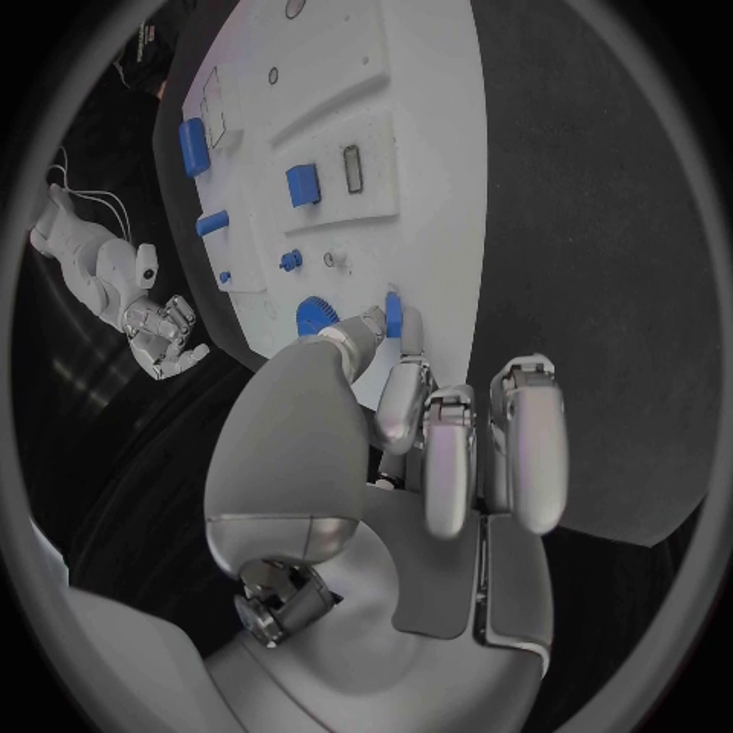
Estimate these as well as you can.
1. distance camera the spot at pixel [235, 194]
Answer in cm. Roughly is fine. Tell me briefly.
Close to 17 cm.
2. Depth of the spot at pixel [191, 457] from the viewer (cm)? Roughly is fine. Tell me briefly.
67 cm, roughly.
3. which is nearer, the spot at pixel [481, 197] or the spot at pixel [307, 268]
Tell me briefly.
The spot at pixel [481, 197], I think.
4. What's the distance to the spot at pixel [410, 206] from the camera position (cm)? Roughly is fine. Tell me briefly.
I'd estimate 11 cm.
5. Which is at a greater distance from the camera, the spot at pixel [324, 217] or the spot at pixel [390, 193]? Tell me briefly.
The spot at pixel [324, 217], by depth.
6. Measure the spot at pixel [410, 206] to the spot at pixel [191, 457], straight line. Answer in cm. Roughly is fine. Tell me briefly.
That's roughly 103 cm.
